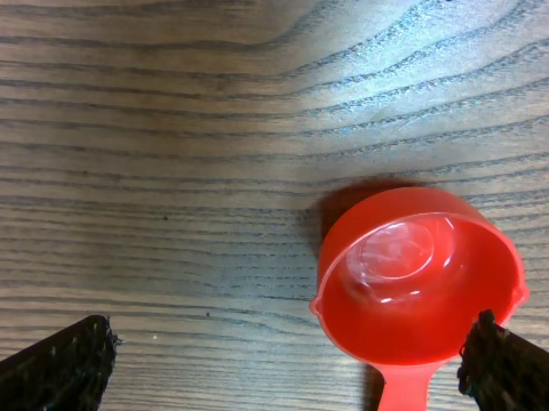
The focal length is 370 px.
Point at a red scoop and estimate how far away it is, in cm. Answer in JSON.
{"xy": [420, 267], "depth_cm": 14.4}
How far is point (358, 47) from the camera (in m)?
0.120
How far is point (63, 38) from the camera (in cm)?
12.0
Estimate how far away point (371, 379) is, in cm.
17.0
